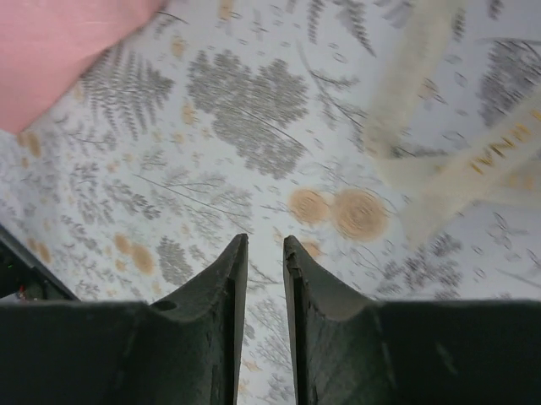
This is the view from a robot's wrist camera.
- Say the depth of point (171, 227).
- 36.5cm
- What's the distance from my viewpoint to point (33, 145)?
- 49.5cm
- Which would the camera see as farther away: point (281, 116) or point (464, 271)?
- point (281, 116)
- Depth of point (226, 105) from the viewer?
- 28.0cm
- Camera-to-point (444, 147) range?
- 20.0cm
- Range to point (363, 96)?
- 21.8cm
